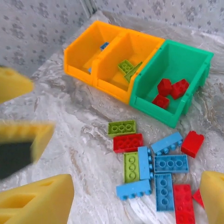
To get my fingers lined up with the green bin near column 190, row 50, which way and how far do I move sideways?
(A) 12.7cm right (B) 12.7cm left
=> A
What distance along the pointing axis separates the jaws from the green bin near column 190, row 50?
(A) 53.9cm (B) 36.6cm
=> B
The green bin near column 190, row 50 - up or down from the tool axis in the wrist image?
(A) up (B) down
=> A
